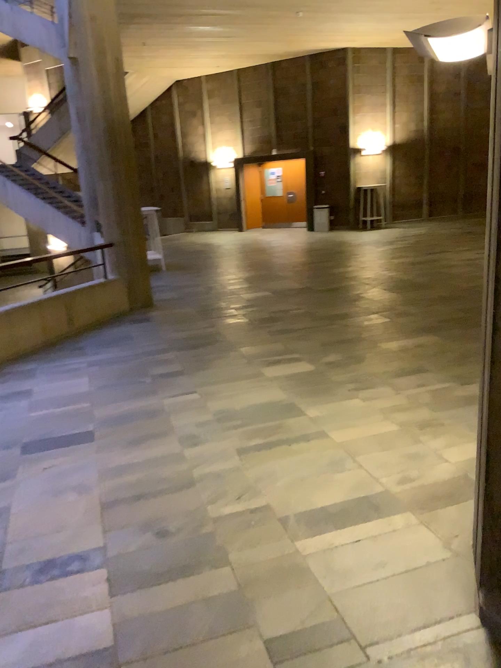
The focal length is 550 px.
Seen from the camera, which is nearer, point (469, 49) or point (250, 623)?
point (250, 623)

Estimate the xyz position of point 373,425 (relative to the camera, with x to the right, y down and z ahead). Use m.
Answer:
(0.80, 0.64, 3.58)

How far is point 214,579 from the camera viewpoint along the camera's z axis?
7.48ft

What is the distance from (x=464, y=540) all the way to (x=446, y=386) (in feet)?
6.09

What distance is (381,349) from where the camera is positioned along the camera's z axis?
16.3ft

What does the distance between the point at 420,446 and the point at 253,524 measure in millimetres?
1189

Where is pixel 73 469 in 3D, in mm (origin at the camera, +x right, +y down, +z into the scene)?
(-1037, 841, 3262)

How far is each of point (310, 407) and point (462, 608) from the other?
197 cm

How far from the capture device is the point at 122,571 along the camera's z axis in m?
2.36

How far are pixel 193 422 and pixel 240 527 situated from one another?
4.11 feet

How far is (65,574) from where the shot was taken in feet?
7.79

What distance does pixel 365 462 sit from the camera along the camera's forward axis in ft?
10.3

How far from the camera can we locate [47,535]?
265 centimetres

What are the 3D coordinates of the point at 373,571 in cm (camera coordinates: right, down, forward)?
(50, 100, 226)

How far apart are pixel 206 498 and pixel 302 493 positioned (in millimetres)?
500

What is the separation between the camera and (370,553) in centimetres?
237

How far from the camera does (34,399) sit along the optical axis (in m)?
4.43

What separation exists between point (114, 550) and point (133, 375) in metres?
2.41

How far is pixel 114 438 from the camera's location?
11.9ft
